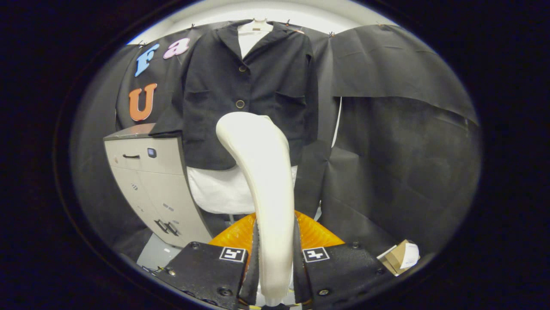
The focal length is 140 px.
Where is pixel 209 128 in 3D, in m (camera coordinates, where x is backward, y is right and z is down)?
(-0.323, -0.181, -0.084)

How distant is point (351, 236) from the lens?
2.421 ft

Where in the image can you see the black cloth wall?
[399, 142]

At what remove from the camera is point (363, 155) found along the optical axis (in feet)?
2.36

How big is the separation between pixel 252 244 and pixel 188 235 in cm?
81.8

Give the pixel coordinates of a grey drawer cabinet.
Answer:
(150, 181)

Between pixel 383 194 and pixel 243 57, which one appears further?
pixel 383 194

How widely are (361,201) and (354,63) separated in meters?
0.99

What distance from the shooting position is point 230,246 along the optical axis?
2.78 inches

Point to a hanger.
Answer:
(256,25)

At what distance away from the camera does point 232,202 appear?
1.269 feet

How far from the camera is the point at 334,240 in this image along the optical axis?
77 millimetres

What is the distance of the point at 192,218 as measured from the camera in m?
0.47

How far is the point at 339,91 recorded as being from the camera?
0.73m

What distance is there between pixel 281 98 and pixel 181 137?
0.31m

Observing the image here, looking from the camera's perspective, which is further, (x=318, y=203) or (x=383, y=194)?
(x=318, y=203)

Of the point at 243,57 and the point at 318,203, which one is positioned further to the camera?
the point at 318,203

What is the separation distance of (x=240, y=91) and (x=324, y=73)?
838 millimetres

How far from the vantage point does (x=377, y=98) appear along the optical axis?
0.51 meters

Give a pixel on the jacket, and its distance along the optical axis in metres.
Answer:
(249, 94), 0.333 metres

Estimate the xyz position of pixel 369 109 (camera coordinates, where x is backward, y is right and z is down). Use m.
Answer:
(-0.606, 0.506, -0.305)

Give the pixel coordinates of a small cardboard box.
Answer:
(399, 257)

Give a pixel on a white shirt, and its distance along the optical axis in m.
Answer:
(219, 193), 0.372 m
